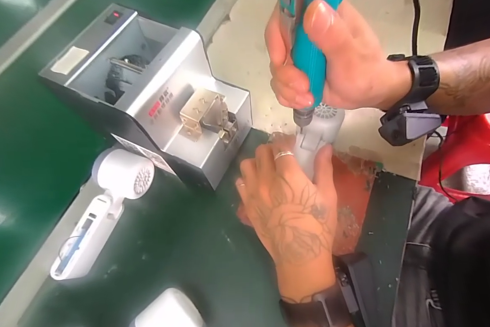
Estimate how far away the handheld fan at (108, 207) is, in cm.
31.0
